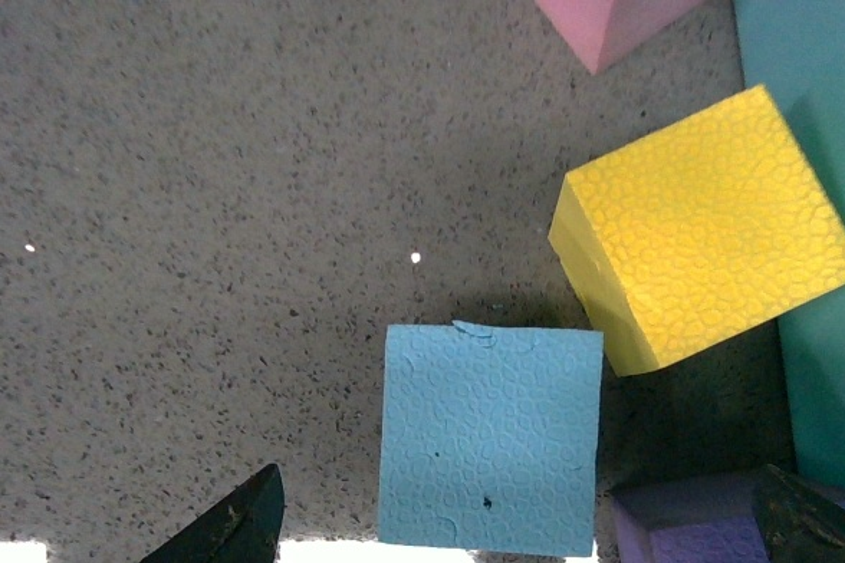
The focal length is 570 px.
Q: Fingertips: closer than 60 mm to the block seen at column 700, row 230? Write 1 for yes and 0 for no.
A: 0
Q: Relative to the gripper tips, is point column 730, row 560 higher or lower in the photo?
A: lower
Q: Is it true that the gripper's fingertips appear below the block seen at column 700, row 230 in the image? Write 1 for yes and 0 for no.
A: 1
